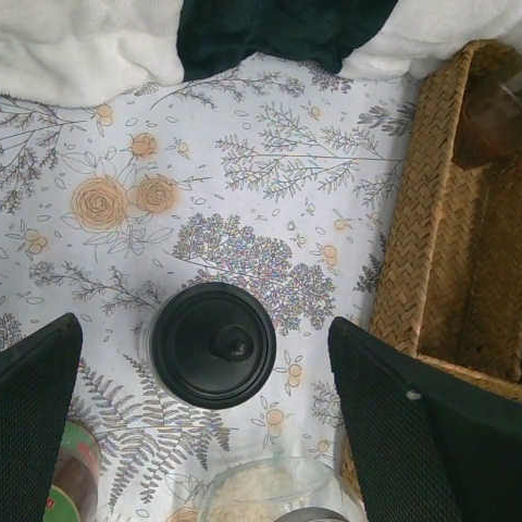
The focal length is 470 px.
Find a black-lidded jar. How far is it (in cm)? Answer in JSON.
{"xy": [232, 342], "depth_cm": 19.2}
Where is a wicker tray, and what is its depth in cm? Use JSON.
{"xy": [452, 301], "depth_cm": 38.1}
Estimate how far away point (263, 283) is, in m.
0.351
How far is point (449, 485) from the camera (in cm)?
7.6
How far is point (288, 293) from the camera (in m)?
0.354
